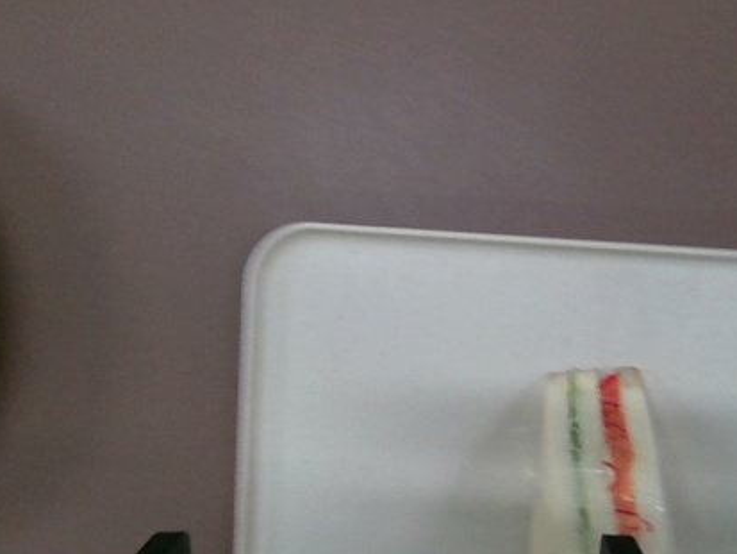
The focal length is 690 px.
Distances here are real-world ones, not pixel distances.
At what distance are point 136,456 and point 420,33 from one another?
276 mm

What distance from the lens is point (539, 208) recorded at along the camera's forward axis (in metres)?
0.351

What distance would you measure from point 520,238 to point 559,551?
0.157 meters

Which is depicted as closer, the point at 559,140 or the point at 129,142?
the point at 559,140

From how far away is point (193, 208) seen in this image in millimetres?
388

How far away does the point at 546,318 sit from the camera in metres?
0.350

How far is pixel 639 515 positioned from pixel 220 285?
0.246 m

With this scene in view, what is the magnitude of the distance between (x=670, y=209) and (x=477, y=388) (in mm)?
135

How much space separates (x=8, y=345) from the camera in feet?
1.341

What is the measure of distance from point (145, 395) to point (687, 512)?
0.299 metres

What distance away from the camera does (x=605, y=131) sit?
344 mm

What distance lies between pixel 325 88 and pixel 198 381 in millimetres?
171

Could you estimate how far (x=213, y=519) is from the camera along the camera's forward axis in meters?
0.389

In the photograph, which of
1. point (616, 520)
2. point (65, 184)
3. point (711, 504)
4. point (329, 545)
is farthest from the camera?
point (65, 184)

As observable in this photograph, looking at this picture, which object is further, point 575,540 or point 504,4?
point 504,4

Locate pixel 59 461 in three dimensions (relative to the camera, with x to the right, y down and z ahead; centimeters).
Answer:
(-17.2, 10.4, 40.5)

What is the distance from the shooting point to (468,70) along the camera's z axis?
0.358 m

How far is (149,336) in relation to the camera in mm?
394

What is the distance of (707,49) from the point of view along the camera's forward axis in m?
0.334

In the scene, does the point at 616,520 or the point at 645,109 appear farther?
the point at 645,109

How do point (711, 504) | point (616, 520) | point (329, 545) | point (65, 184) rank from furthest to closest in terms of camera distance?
point (65, 184), point (329, 545), point (711, 504), point (616, 520)

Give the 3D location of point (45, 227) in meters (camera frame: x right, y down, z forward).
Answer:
(-0.175, -0.026, 0.403)

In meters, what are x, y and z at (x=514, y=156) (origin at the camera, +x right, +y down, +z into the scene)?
(0.075, -0.062, 0.354)
